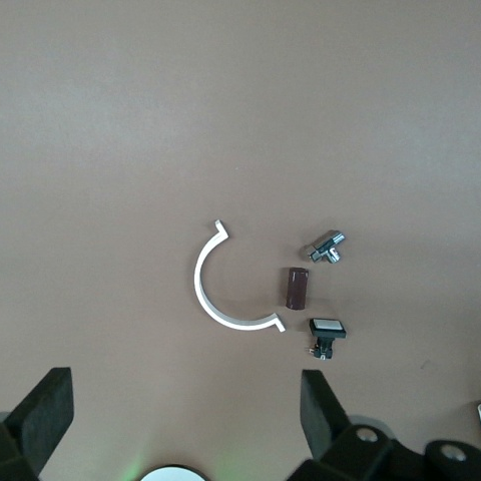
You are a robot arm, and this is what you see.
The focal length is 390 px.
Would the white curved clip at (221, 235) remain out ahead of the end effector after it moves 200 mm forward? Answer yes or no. Yes
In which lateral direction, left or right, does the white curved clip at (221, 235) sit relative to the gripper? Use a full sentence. To bring the tool in line with the white curved clip at (221, 235), nudge it right.
